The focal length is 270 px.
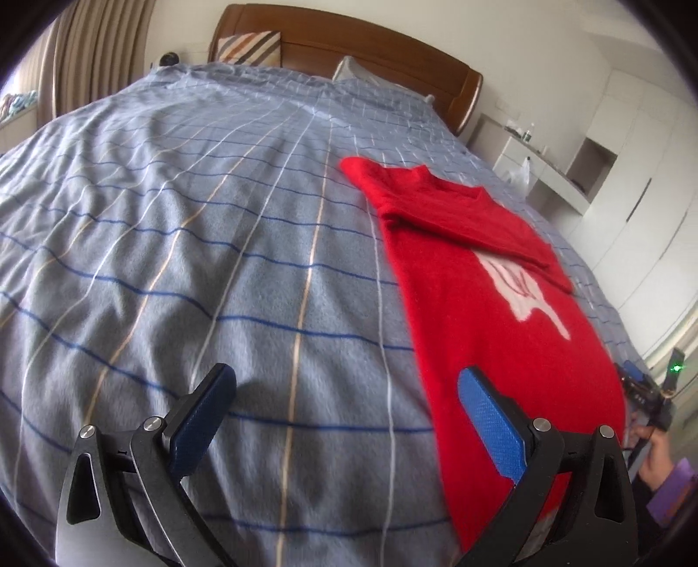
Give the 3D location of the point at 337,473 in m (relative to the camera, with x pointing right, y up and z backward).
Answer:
(-0.003, -0.078, -0.095)

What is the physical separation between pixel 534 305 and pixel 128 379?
13.02 inches

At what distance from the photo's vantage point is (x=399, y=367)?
0.469ft

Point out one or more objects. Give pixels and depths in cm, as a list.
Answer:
- red knit sweater (502, 332): 18.1 cm

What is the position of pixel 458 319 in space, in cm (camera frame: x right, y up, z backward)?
(7.9, -2.1, -17.6)

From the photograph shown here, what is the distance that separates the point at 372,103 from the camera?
1.087 meters

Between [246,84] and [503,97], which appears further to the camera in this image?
[503,97]

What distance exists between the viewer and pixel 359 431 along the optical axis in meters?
0.110

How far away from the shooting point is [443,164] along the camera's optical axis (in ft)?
1.858

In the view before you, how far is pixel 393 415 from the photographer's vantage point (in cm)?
12.0

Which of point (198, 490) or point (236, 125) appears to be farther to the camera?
point (236, 125)

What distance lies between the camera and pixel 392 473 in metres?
0.101

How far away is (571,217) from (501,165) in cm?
108.0

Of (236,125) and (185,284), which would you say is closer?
(185,284)

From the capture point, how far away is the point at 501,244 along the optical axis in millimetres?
295

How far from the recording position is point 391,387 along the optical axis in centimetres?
13.1

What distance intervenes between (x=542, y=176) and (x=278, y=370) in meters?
2.102

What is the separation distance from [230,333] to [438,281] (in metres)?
0.150
